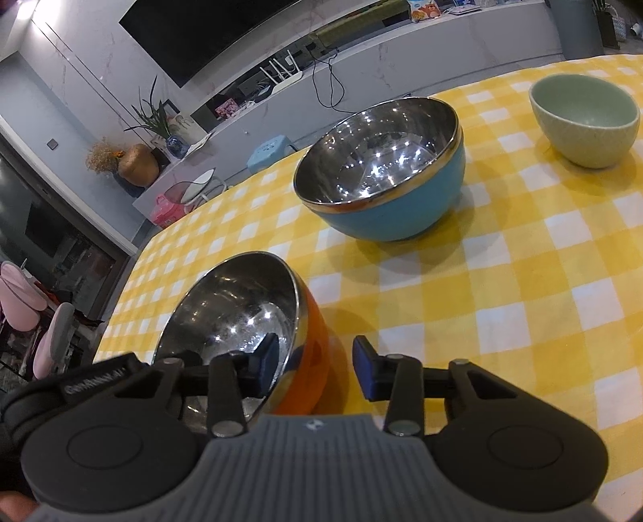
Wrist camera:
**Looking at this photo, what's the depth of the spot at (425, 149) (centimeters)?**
19.4 centimeters.

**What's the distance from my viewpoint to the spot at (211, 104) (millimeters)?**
1700 millimeters.

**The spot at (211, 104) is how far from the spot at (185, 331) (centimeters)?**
199.9 centimeters.

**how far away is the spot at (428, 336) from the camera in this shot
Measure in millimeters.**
165 millimeters.

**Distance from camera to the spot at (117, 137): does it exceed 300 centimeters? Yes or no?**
No.

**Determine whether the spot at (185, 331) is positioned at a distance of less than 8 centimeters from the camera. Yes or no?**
No.

